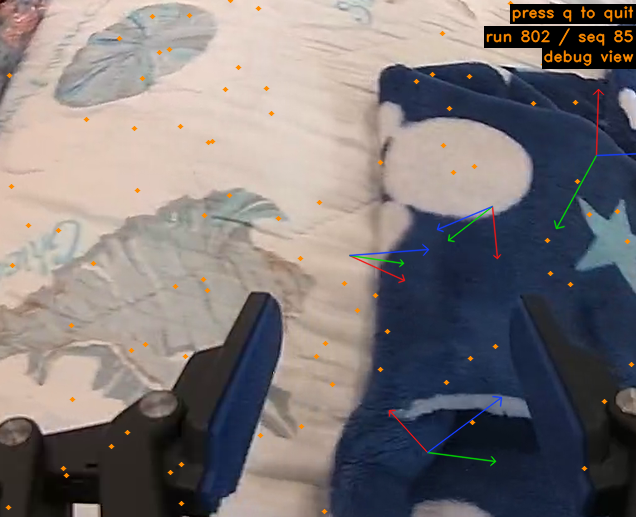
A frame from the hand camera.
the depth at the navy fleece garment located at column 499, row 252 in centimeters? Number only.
19
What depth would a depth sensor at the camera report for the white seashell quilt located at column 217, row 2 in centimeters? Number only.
31
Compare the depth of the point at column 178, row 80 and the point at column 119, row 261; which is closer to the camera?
point at column 119, row 261
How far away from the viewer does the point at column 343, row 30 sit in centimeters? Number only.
29
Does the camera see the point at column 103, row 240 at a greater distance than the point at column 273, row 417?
Yes
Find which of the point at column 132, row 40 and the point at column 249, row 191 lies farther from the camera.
point at column 132, row 40
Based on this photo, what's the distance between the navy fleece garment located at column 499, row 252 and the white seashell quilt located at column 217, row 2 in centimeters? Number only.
25
